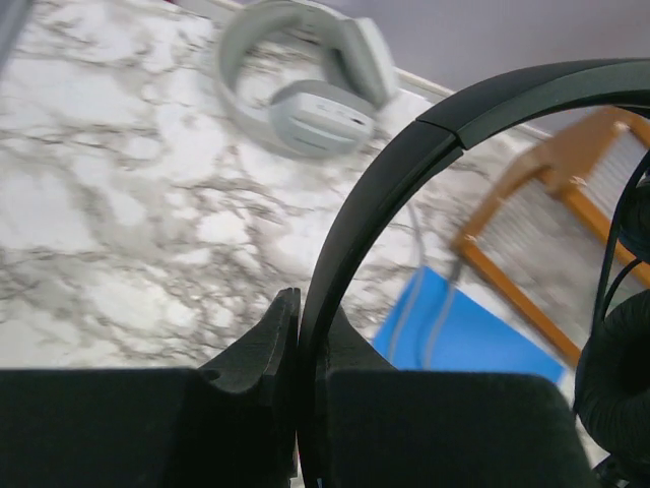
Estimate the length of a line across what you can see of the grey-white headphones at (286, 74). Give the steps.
True size ~ 19.4 cm
Opposite edges: (217, 53), (385, 104)
Size in the image = sqrt((385 - 217)**2 + (104 - 53)**2) = 176 px
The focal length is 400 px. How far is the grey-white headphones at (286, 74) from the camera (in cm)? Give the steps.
Distance = focal length * true size / size in the image = 400 * 19.4 / 176 = 44.1 cm
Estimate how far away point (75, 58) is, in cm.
44.0
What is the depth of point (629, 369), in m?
0.142
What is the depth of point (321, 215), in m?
0.479
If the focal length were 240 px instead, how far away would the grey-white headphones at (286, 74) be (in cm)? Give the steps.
Distance = focal length * true size / size in the image = 240 * 19.4 / 176 = 26.5 cm
